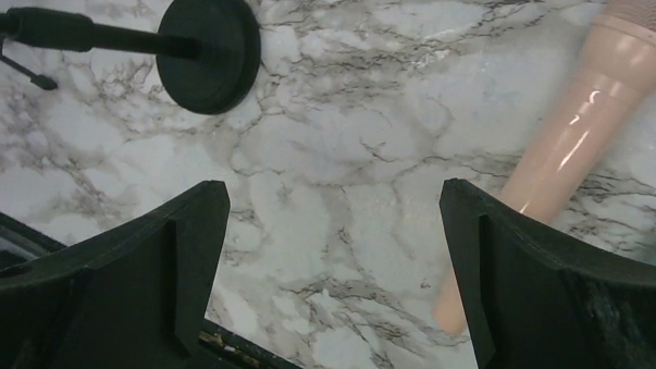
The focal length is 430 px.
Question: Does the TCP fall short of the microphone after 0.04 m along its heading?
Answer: yep

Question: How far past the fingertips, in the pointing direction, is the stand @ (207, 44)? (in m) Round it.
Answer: 0.20

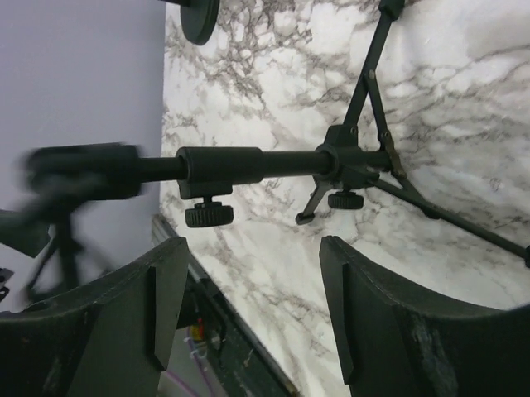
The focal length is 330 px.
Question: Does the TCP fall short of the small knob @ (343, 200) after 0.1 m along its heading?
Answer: nope

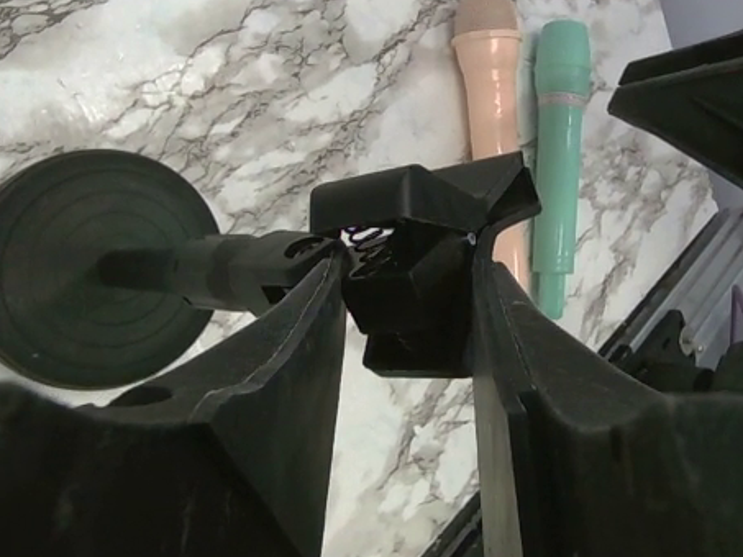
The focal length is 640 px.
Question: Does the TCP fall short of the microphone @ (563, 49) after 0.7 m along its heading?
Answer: nope

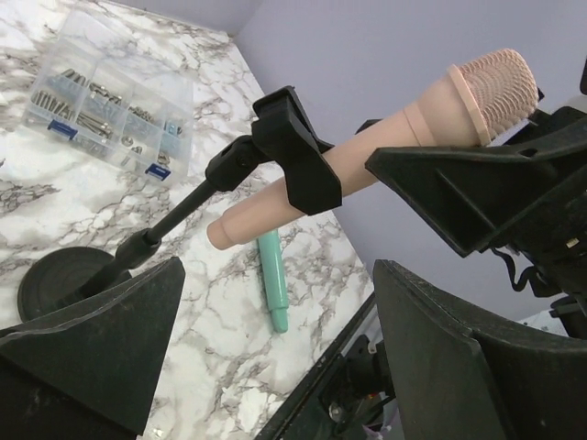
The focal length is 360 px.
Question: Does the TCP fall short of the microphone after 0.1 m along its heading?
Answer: nope

